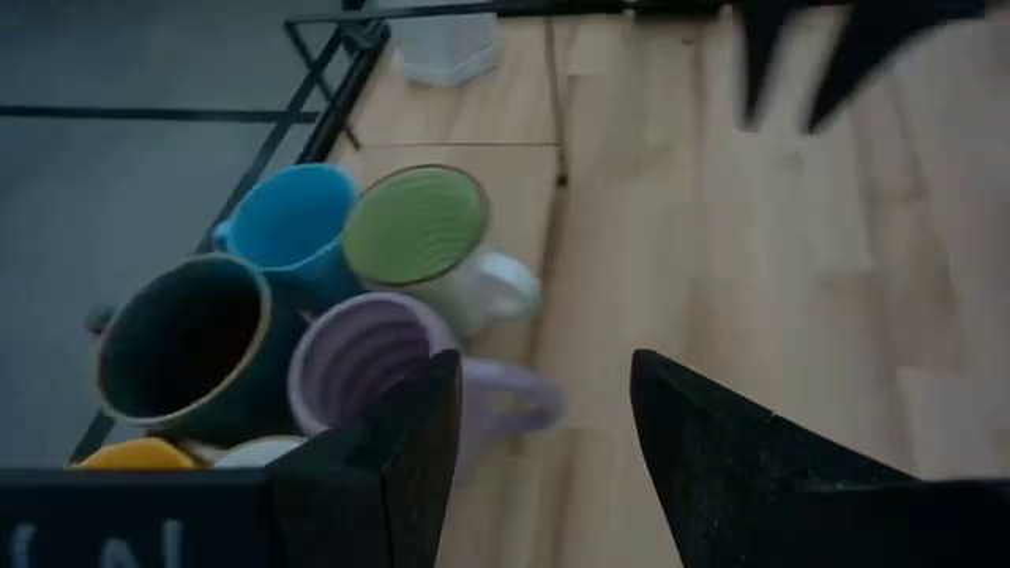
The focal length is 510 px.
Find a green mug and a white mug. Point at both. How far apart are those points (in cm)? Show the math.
Green mug: pixel (201, 336), depth ≈ 31.7 cm
White mug: pixel (422, 254), depth ≈ 31.9 cm
Offset across the image ≈ 14.7 cm
Depth offset = 31.9 - 31.7 = 0.2 cm
Distance = sqrt(offset across the image^2 + depth offset^2) = sqrt(14.7^2 + 0.2^2) = 14.7 cm
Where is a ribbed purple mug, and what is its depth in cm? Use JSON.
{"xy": [381, 332], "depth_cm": 28.7}
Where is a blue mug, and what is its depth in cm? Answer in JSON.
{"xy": [281, 229], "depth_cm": 35.9}
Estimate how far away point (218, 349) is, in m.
0.325
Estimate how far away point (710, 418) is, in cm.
7.4
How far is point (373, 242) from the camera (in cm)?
31.1
